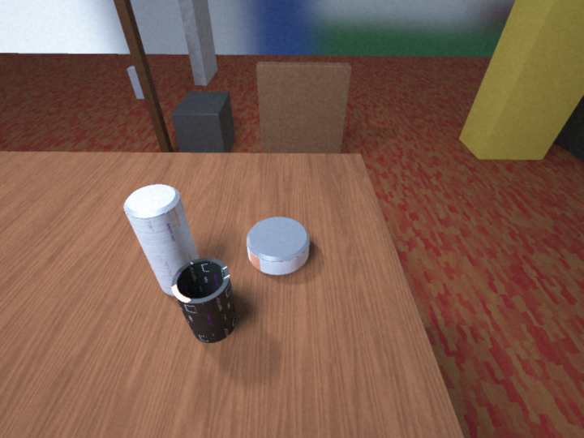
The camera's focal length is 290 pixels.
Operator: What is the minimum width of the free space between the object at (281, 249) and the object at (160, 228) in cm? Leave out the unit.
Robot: 6.2
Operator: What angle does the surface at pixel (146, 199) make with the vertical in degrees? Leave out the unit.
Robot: 90
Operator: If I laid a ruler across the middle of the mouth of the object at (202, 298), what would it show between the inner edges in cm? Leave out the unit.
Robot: 4.5
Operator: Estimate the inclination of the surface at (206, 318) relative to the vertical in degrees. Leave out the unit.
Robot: 1
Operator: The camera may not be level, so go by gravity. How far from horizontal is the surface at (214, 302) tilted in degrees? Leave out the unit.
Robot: 90
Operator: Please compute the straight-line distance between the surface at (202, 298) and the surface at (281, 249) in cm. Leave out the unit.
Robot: 13.1
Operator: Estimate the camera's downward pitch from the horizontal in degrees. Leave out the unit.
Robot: 41
